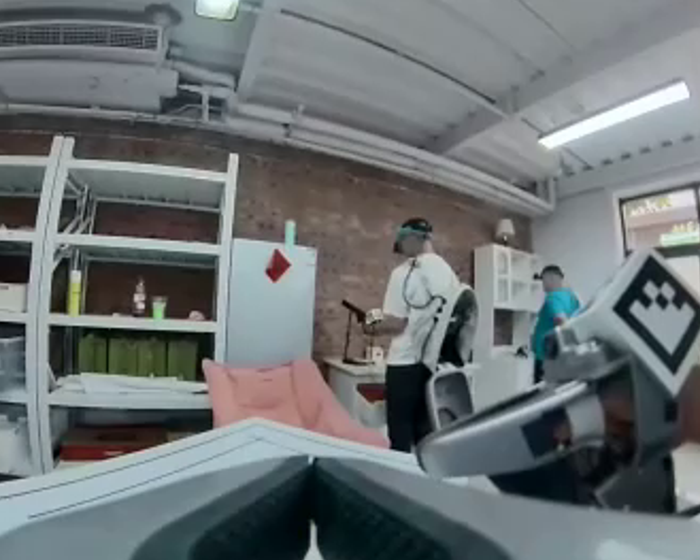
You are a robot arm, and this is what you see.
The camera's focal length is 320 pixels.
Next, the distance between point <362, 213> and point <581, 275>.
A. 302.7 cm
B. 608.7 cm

A. 302.7 cm

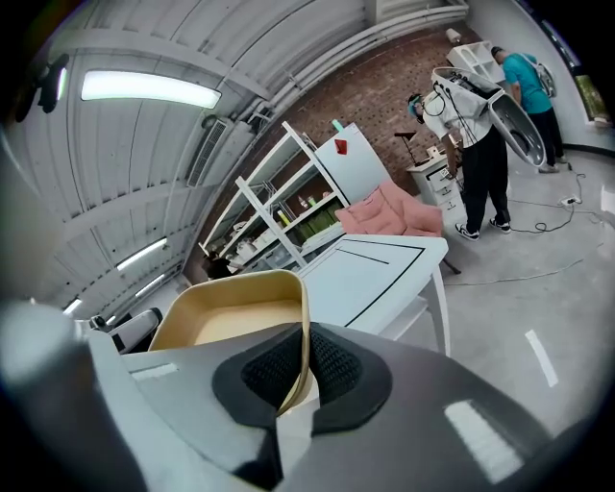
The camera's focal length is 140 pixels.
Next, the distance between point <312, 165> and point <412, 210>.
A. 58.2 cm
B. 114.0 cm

B. 114.0 cm

